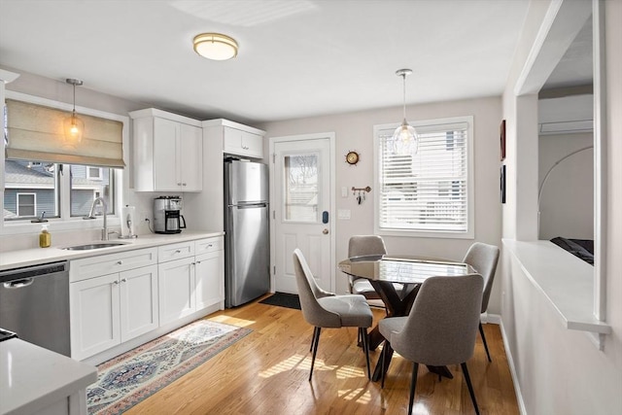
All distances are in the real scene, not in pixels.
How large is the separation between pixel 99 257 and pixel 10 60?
1.63 m

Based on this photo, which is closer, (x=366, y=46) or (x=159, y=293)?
(x=366, y=46)

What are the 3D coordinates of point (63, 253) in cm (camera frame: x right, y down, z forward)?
(-186, 34, 265)

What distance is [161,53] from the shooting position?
2.55 m

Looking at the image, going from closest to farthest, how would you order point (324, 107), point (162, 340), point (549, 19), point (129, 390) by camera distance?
point (549, 19) → point (129, 390) → point (162, 340) → point (324, 107)

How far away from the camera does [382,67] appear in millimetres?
2869

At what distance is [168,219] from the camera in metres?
3.91

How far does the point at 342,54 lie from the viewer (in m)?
2.62

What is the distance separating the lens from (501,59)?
2727 mm

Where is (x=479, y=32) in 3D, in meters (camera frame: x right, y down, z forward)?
(1.09, -1.13, 2.27)

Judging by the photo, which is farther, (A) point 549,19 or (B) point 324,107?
(B) point 324,107

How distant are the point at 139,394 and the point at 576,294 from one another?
2.60 metres

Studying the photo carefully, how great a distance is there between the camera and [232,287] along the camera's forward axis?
4199 millimetres

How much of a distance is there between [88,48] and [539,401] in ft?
11.3

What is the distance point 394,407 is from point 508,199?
1.89 metres

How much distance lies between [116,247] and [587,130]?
15.0ft

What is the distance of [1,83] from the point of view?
7.86ft

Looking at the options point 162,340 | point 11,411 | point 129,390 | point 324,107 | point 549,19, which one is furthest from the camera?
point 324,107

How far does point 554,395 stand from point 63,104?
13.2 ft

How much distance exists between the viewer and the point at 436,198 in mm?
4027

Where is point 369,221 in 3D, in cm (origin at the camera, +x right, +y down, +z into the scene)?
(72, 17, 430)

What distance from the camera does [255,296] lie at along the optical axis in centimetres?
452

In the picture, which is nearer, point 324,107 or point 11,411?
point 11,411
